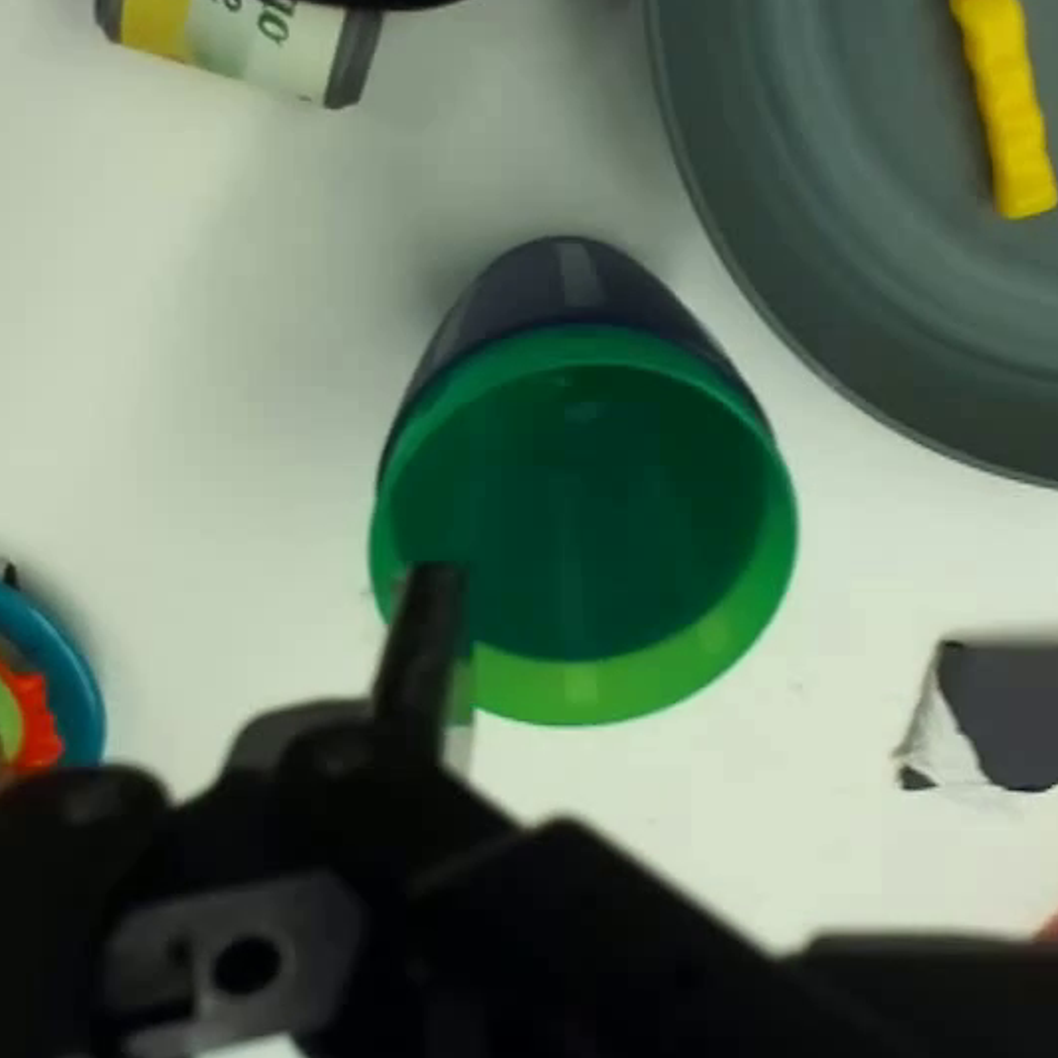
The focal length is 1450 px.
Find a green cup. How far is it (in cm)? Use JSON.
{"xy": [583, 516], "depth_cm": 32.9}
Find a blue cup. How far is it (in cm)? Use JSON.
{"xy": [577, 280], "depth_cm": 29.9}
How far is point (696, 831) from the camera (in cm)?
43.5
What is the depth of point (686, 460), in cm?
31.3
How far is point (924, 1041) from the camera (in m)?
0.08
